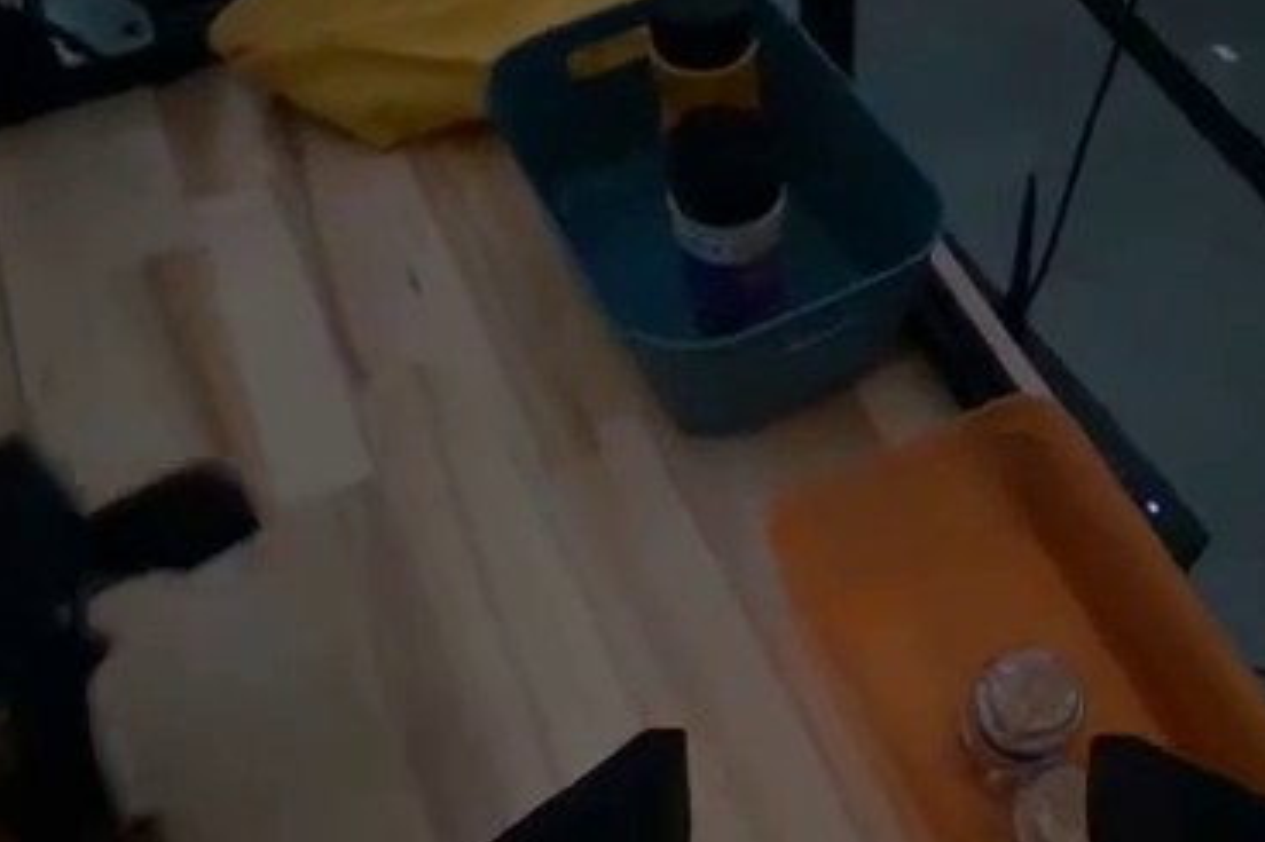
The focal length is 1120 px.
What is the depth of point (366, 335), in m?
0.53
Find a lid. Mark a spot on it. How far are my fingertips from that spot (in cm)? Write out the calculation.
Where the fingertips would meet: pixel (909, 782), depth ≈ 10.9 cm
Lid: pixel (709, 49), depth ≈ 47.3 cm
Forward = object depth - fingertip depth = 47.3 - 10.9 = 36.4 cm
Right of the fingertips ≈ -4.9 cm
Down from the fingertips ≈ -24.8 cm
Straight-line distance = sqrt(forward^2 + right^2 + down^2) = sqrt(36.4^2 + (-4.9)^2 + (-24.8)^2) = 44.3 cm
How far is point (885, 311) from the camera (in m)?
0.47
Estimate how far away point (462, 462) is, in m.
0.50
